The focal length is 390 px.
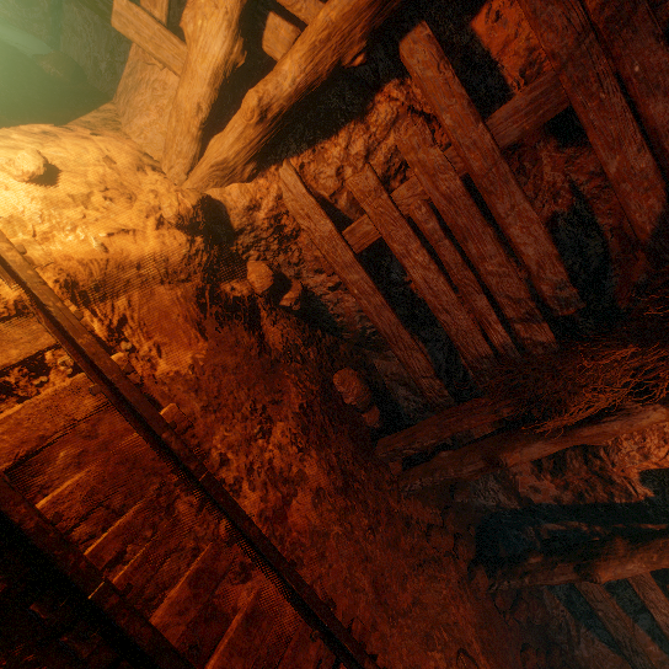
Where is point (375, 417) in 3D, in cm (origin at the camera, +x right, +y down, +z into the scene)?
(44, 87, 405)

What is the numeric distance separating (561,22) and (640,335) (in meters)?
2.11

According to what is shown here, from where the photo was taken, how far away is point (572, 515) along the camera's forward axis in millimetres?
4483

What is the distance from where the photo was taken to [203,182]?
331 cm

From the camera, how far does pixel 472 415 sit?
11.3ft

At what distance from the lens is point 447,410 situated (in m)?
3.73

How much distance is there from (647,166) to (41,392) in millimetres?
3745

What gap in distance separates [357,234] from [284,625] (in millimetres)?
2868

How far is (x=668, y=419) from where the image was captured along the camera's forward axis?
283 centimetres

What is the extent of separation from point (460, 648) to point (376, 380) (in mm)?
2669

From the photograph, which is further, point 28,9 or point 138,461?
point 28,9

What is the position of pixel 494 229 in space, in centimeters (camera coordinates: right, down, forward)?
(138, -90, 335)

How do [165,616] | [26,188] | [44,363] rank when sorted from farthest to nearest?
[26,188] → [44,363] → [165,616]

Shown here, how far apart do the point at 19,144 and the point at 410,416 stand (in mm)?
4189

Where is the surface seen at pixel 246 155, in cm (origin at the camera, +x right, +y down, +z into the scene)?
(-67, -137, 313)

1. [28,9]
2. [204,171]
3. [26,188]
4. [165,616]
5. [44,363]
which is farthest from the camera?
[28,9]

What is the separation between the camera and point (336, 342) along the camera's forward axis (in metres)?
4.40

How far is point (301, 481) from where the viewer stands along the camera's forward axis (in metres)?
2.91

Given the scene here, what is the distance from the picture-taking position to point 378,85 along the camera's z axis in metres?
2.98

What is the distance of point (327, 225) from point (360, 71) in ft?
3.65

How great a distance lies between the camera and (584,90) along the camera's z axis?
242 centimetres

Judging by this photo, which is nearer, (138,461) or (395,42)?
(138,461)

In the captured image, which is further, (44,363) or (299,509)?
(299,509)
